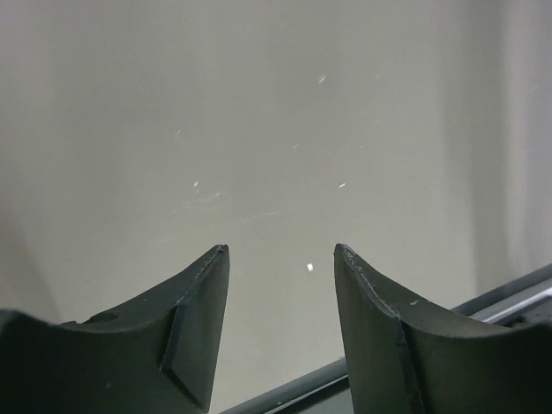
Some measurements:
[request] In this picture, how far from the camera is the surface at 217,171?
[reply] ~30.7 centimetres
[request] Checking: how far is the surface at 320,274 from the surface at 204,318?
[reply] ~27.1 centimetres
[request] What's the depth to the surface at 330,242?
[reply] ~36.3 centimetres
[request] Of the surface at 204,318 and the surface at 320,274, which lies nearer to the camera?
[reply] The surface at 204,318
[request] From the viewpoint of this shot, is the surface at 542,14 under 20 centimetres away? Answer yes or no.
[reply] No
